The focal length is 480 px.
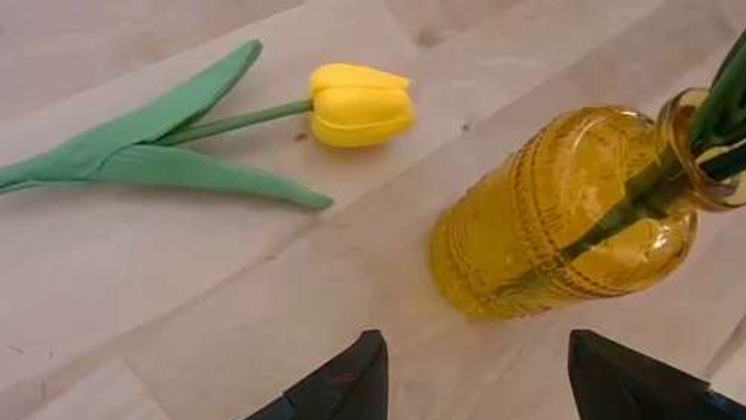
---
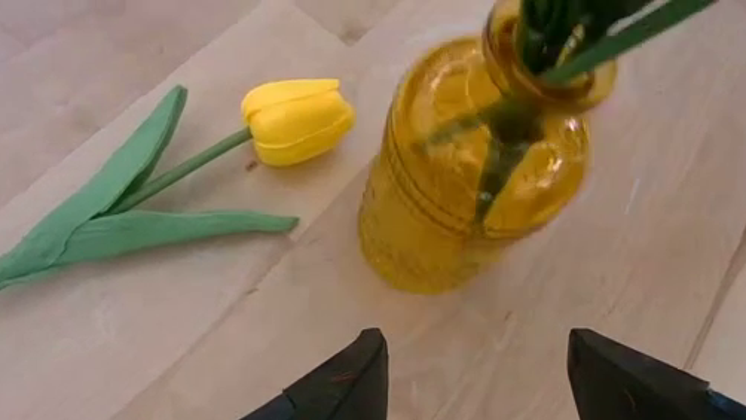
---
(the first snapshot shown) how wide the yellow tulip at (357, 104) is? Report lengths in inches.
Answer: 1.7 inches
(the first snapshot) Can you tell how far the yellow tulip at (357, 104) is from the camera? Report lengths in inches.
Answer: 7.7 inches
